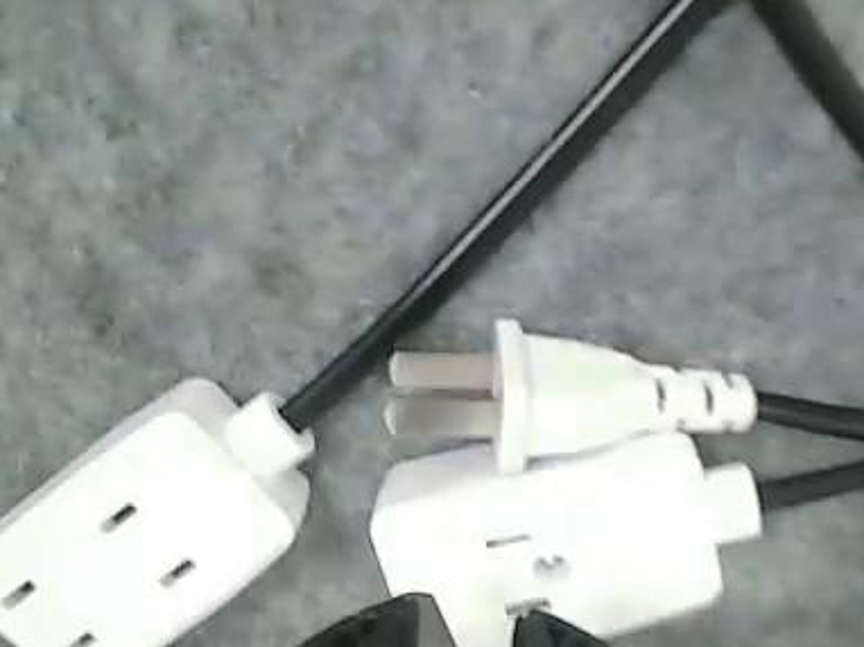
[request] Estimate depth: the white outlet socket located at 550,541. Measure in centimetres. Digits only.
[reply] 15.1
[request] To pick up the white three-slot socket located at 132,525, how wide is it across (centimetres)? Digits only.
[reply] 3.0
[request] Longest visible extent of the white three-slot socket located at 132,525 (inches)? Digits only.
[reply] 2.1
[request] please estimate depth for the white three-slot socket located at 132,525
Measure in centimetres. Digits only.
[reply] 14.9
